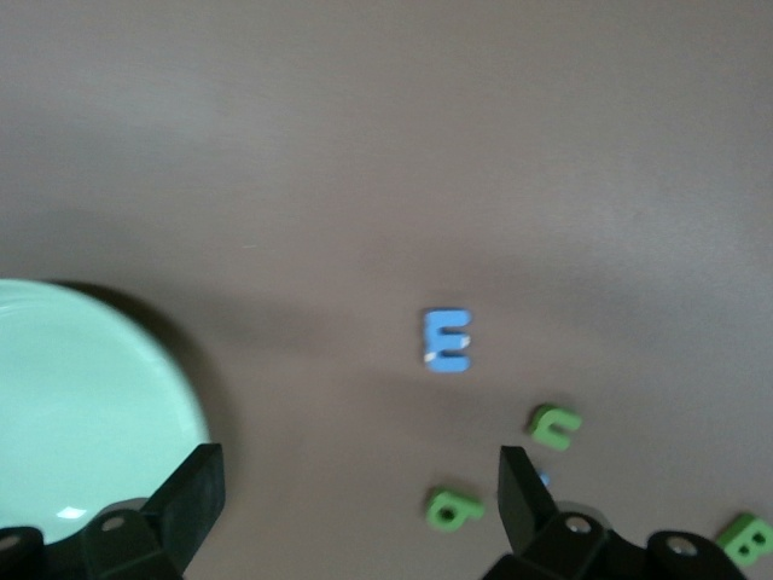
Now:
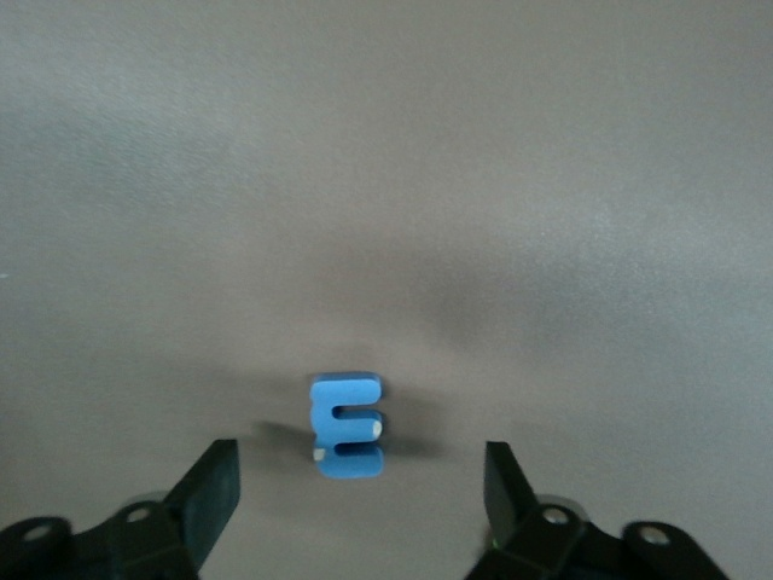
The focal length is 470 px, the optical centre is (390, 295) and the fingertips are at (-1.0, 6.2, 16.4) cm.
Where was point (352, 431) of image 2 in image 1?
[451, 342]
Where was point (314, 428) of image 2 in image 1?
[428, 340]
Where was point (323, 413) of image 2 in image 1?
[433, 331]
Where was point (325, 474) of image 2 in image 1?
[432, 370]
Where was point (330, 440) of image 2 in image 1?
[437, 347]
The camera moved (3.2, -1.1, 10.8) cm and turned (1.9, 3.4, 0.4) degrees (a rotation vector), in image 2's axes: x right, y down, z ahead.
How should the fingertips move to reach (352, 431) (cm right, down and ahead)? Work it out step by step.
Same point in image 1: (451, 342)
Lens distortion: small
Corrected for the turn = (451, 342) rotated by (-1.9, -3.4, -0.4) degrees = (423, 357)
Disparity in y = 357 - 431 = -74 px
Pixels from centre = 357 - 295 = 62 px
Depth = (focal length · move down - pixels from centre · move ahead) / disparity = (470 · (-1.1) - 62 · 10.8) / (-74) = (-517 - 669.6) / (-74) = -1186.6 / (-74) = 16.0 cm
Right of the camera = (x - centre x) · depth / focal length = (352 - 390) · 16.0 / 470 = -1.3 cm
Down from the camera = (y - centre y) · depth / focal length = (431 - 295) · 16.0 / 470 = 4.6 cm
Offset = (right, down, depth) - fingertips = (-1.3, 4.6, 16.0) - (-1.0, 6.2, 16.4) = (-0.3, -1.6, -0.4) cm
Between the fingers? maybe
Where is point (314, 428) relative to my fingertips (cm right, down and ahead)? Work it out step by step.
Same point in image 1: (428, 340)
Lens distortion: small
Corrected for the turn = (428, 340) rotated by (-1.9, -3.4, -0.4) degrees = (400, 355)
Disparity in x = 400 - 314 = 86 px
Pixels from centre = 400 - 390 = 10 px
Depth = (focal length · move right - pixels from centre · move ahead) / disparity = (470 · 3.2 - 10 · 10.8) / 86 = (1504 - 108) / 86 = 1396 / 86 = 16.2 cm
Right of the camera = (x - centre x) · depth / focal length = (314 - 390) · 16.2 / 470 = -2.6 cm
Down from the camera = (y - centre y) · depth / focal length = (428 - 295) · 16.2 / 470 = 4.6 cm
Offset = (right, down, depth) - fingertips = (-2.6, 4.6, 16.2) - (-1.0, 6.2, 16.4) = (-1.6, -1.6, -0.2) cm
Between the fingers? maybe
